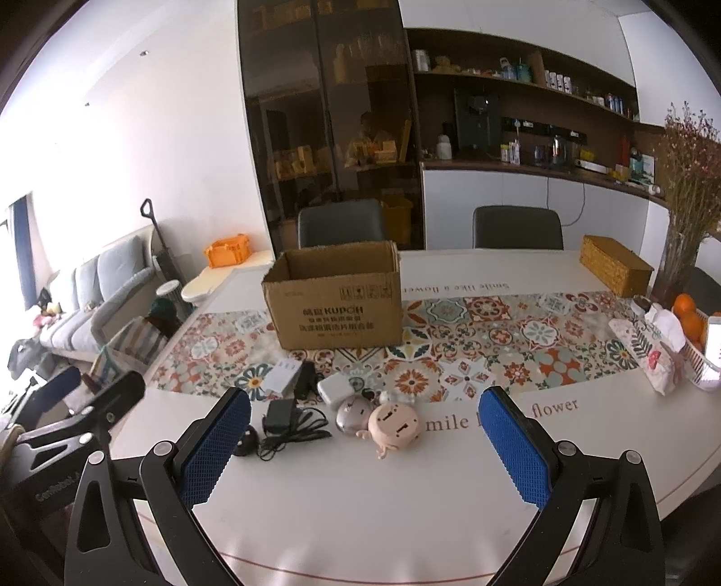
Query: Identify the smaller object in real life: the pink round toy or the open cardboard box at (x=335, y=297).
Result: pink round toy
Query: To reach the white flat box at (x=282, y=376), which way would the pink round toy need to slide across the image, right or left?
Result: left
Query: If the robot picked up the pink round toy, which way would it have to carry it in the image to reach the open cardboard box at (x=335, y=297), down or up?
Result: up
Query: In camera-relative terms, what left/right, up/down and forward/back movement carries the open cardboard box at (x=335, y=297) to the position of the white flat box at (x=282, y=376)? Measure in mm. Use signs: + is right and down and forward.
Result: -93, 133, 2
Query: The open cardboard box at (x=335, y=297) stays where it is. Does the white charger need to move up or down in the image to get there?
Result: up
